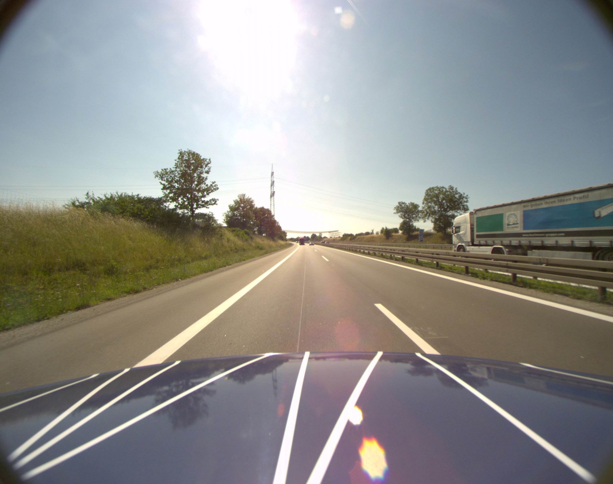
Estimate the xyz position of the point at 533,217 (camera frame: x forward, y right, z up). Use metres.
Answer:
(12.84, 13.49, 1.59)

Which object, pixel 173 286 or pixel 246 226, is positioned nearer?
pixel 173 286

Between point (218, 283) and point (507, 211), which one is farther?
point (507, 211)

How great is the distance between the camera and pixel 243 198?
49.3 m

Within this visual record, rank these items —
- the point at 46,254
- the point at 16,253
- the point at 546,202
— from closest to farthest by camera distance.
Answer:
the point at 16,253 < the point at 46,254 < the point at 546,202

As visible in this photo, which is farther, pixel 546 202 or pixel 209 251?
pixel 209 251

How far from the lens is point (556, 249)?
12473 millimetres

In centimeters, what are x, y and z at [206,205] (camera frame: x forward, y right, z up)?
(2659, -1250, 477)

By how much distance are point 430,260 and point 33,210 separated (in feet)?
65.0

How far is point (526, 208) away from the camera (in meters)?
13.2

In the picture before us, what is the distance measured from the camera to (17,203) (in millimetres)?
11558

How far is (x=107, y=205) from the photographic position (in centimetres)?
1578

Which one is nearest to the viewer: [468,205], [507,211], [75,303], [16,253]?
[75,303]

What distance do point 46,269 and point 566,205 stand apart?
23.1 metres

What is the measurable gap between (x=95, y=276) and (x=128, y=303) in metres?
3.72

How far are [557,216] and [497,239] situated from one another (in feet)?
13.0

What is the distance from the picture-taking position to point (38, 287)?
6.79 meters

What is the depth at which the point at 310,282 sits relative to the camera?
8.77 meters

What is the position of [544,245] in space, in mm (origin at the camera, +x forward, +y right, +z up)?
(12350, 13569, -81)

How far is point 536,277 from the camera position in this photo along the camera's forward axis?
5827 millimetres

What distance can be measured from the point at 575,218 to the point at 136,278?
21.6 m

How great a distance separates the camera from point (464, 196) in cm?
3685

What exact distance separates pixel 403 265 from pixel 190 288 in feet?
38.3
